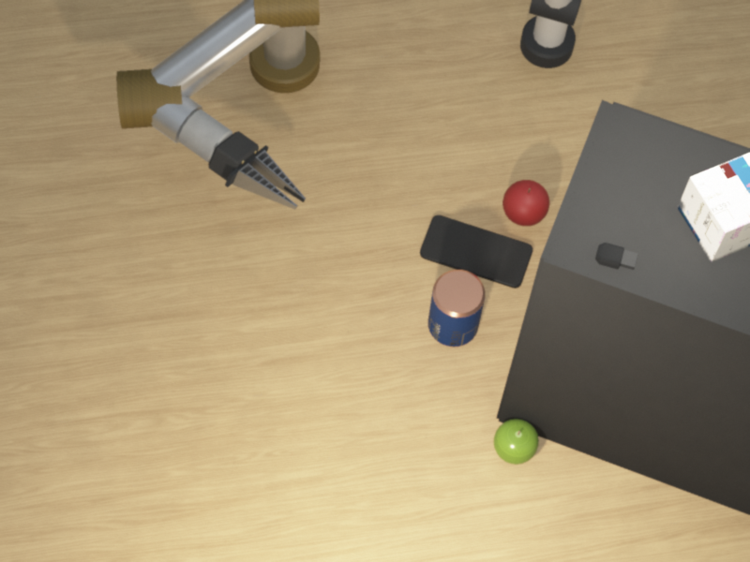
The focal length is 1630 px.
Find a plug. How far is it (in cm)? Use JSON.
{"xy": [615, 257], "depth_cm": 184.9}
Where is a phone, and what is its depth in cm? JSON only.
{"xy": [476, 251], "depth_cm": 241.9}
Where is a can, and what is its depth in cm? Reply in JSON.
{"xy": [456, 307], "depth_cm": 226.3}
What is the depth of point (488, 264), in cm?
241.0
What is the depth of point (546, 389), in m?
2.156
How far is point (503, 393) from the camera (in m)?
2.229
